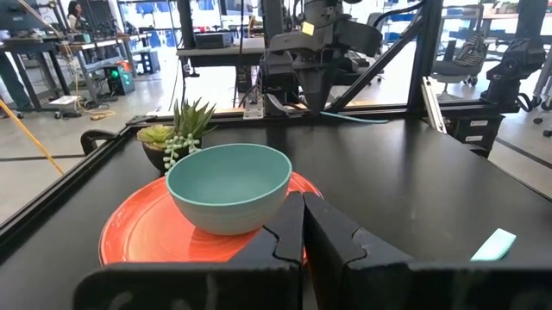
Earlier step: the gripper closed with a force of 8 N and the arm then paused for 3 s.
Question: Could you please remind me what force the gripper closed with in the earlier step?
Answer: The gripper closed with a force of 8 N.

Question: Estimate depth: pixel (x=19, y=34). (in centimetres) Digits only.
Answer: 330.5

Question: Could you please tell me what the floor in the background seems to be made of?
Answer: Smooth concrete

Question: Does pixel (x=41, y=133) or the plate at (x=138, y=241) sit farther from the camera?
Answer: pixel (x=41, y=133)

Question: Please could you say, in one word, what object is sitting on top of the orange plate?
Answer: Bowl

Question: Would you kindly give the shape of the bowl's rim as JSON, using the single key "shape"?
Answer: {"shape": "round"}

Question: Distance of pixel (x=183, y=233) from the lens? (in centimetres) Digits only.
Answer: 33.9

